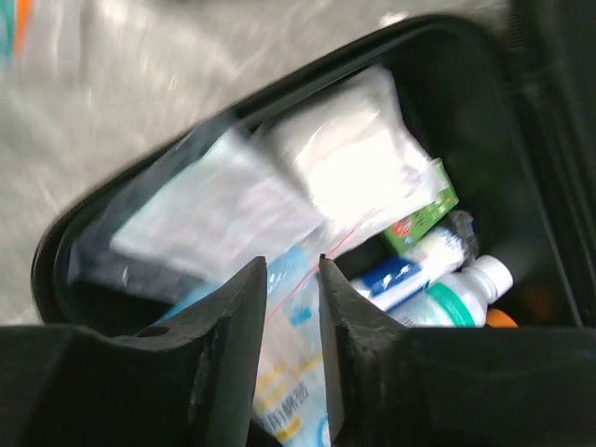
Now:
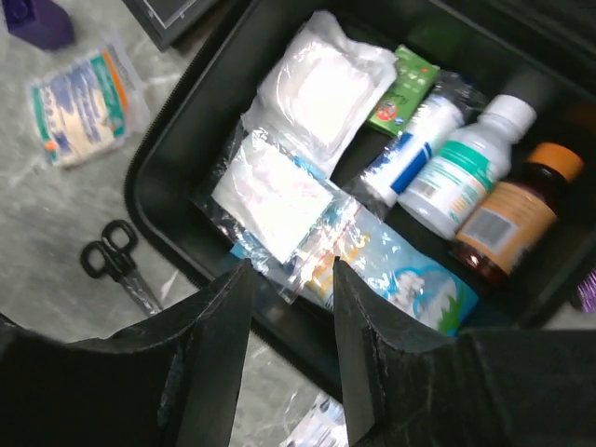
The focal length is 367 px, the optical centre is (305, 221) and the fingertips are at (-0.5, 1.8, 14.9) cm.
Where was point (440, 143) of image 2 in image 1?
[434, 282]
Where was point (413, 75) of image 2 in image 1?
[437, 201]
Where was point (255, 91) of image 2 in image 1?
[274, 123]
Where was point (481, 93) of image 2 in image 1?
[478, 246]
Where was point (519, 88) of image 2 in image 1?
[509, 254]
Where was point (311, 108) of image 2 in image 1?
[332, 183]
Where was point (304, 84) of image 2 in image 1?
[337, 150]
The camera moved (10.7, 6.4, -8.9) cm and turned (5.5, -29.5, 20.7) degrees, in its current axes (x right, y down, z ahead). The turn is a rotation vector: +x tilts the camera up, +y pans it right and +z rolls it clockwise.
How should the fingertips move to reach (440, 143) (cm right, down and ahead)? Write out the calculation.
Match in image 1: (434, 282)
Lens distortion: small
Without the rotation = (434, 282) rotated by (-5.5, 29.5, -20.7) degrees = (759, 236)
Shift in x = 759 - 440 = 319 px
Pixels from centre = 759 - 305 = 454 px
Depth = (focal length · move right - pixels from centre · move ahead) / shift = (367 · 10.7 - 454 · (-8.9)) / 319 = (3926.9 - (-4040.6)) / 319 = 7967.5 / 319 = 25.0 cm
Right of the camera = (x - centre x) · depth / focal length = (440 - 305) · 25.0 / 367 = 9.2 cm
Down from the camera = (y - centre y) · depth / focal length = (143 - 221) · 25.0 / 367 = -5.3 cm
Offset = (right, down, depth) - fingertips = (9.2, -5.3, 25.0) - (-0.5, 1.8, 14.9) = (9.7, -7.1, 10.1) cm
Would closing now pinch that exact spot? no
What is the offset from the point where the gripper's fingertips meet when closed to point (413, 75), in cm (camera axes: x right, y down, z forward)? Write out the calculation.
Match in image 1: (437, 201)
Lens distortion: small
Without the rotation = (437, 201) rotated by (-5.5, 29.5, -20.7) degrees = (704, 127)
Shift in x = 704 - 413 = 291 px
Pixels from centre = 704 - 305 = 399 px
Depth = (focal length · move right - pixels from centre · move ahead) / shift = (367 · 10.7 - 399 · (-8.9)) / 291 = (3926.9 - (-3551.1)) / 291 = 7478 / 291 = 25.7 cm
Right of the camera = (x - centre x) · depth / focal length = (413 - 305) · 25.7 / 367 = 7.6 cm
Down from the camera = (y - centre y) · depth / focal length = (75 - 221) · 25.7 / 367 = -10.2 cm
Offset = (right, down, depth) - fingertips = (7.6, -10.2, 25.7) - (-0.5, 1.8, 14.9) = (8.1, -12.0, 10.8) cm
Would closing now pinch that exact spot? no
